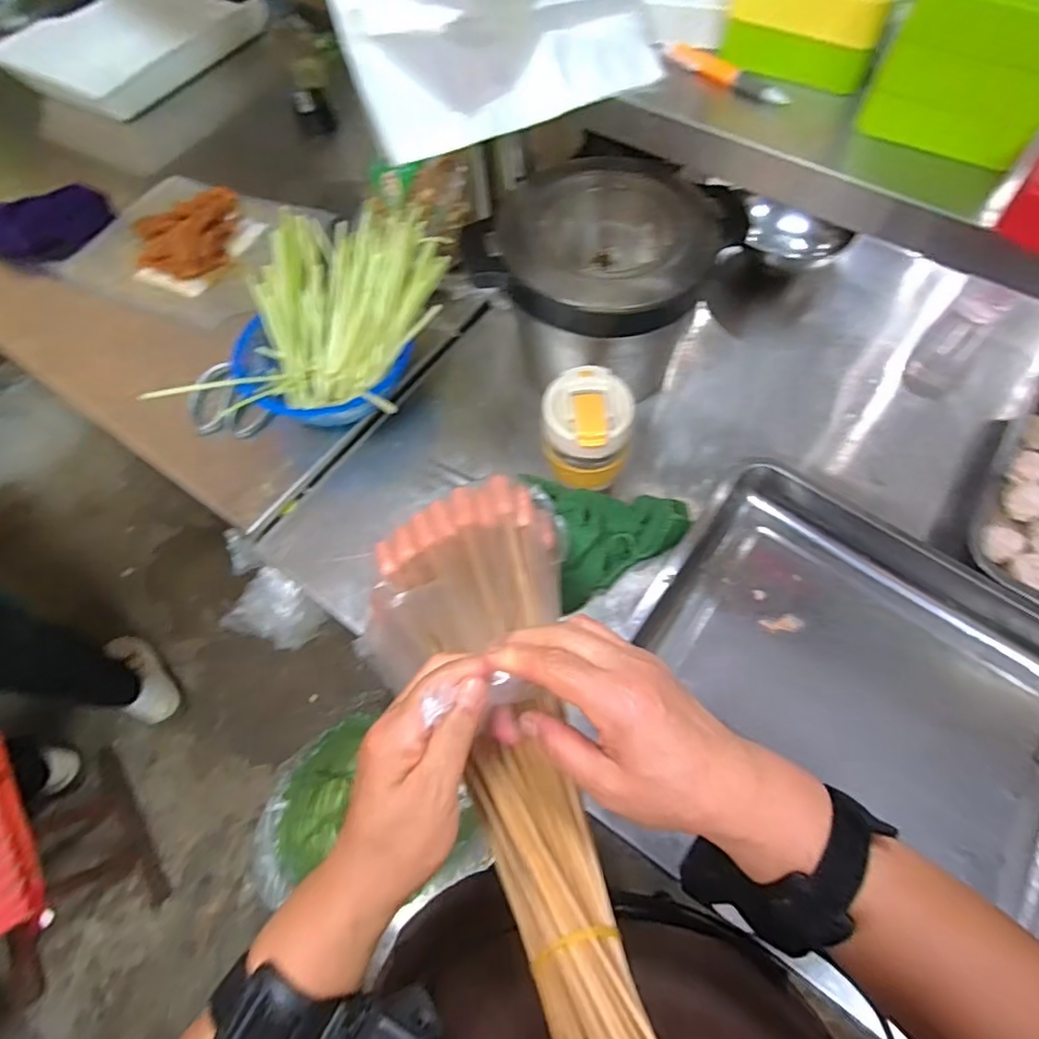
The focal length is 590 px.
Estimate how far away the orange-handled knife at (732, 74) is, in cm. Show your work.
Opposite edges: (661, 44), (787, 104)
Actual size across the line of sight ~ 11.3 cm
Size in the image = sqrt((787 - 661)**2 + (104 - 44)**2) = 140 px
Distance = focal length * actual size / size in the image = 590 * 11.3 / 140 = 47.6 cm
